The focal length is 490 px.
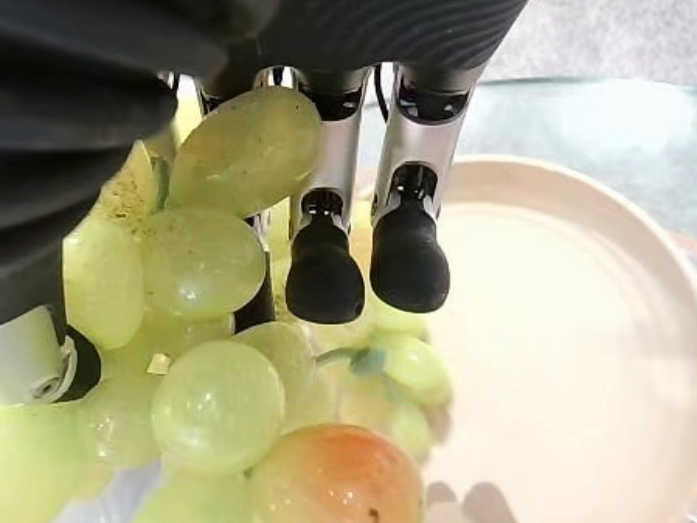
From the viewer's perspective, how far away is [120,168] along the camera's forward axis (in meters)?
0.062

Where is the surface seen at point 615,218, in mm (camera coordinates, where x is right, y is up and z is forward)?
(109, 16, 231)

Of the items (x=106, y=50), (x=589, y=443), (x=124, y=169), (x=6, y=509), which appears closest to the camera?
(x=106, y=50)

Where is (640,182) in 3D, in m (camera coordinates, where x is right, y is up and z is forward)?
(0.125, 0.033, 0.247)

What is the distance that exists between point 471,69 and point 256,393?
80 mm

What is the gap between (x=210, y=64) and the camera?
64 millimetres

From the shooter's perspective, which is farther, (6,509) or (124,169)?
(124,169)

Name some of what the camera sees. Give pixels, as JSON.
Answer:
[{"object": "cream plate", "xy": [603, 396]}]

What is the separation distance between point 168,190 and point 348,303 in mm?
51

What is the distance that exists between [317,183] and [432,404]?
0.121m

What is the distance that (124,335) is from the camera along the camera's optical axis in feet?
0.323

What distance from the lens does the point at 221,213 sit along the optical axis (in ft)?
0.350

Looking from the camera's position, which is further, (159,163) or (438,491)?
(438,491)

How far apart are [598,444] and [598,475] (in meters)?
0.012

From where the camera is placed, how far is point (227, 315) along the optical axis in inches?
4.30

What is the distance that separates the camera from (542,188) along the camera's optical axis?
248 millimetres

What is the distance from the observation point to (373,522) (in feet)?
0.304

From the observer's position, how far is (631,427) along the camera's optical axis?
0.204m
